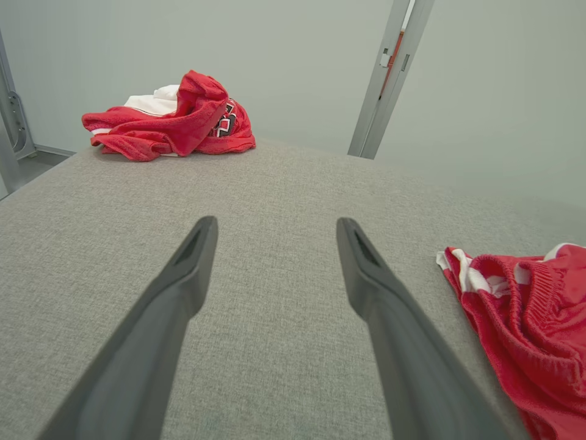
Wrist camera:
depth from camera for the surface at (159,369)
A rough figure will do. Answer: 6 cm.
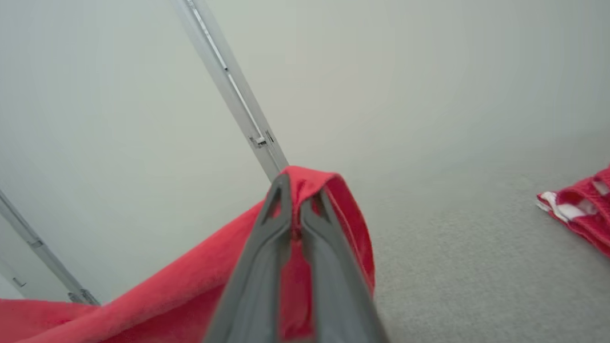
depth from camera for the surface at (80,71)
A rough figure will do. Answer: 73 cm.
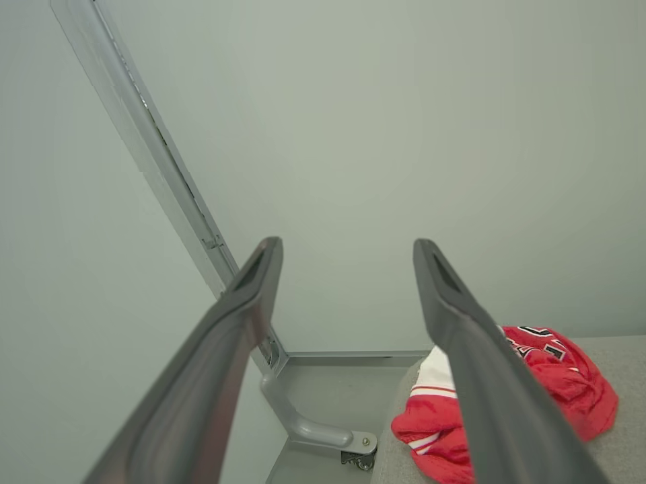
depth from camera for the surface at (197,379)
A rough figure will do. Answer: 6 cm.
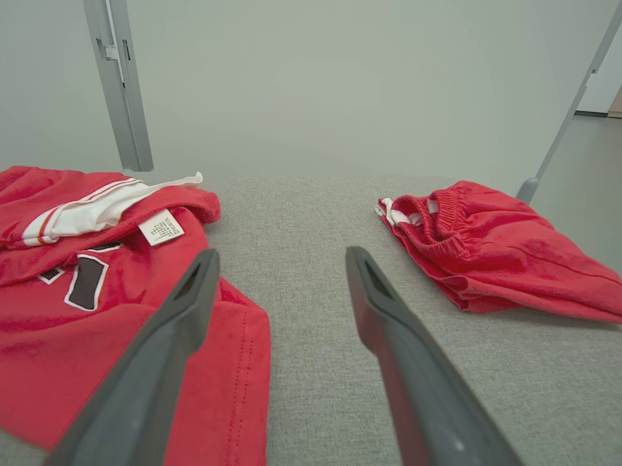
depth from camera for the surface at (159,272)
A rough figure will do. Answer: 21 cm.
